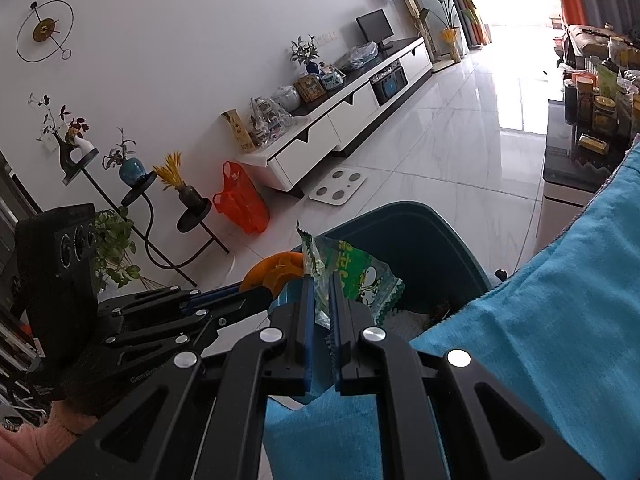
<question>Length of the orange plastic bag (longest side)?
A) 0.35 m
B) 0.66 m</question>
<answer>A</answer>
